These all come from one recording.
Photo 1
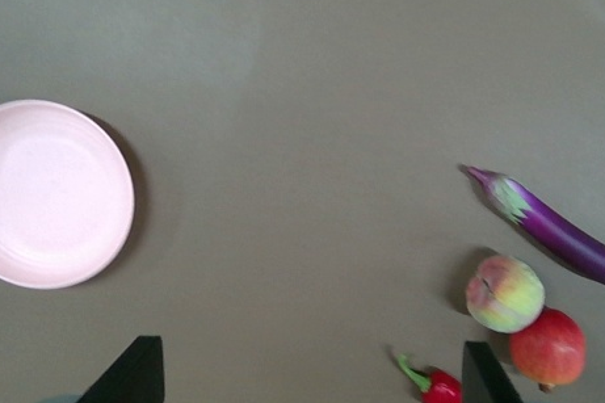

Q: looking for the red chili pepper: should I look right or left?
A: right
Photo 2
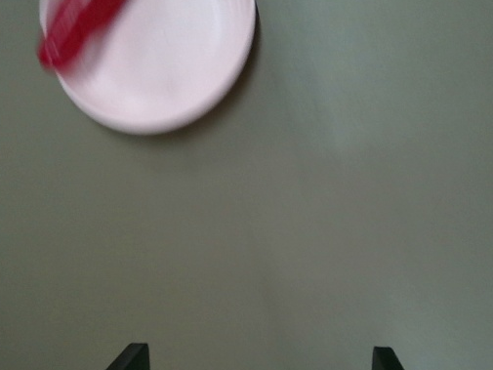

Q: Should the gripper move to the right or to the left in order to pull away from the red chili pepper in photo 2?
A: right
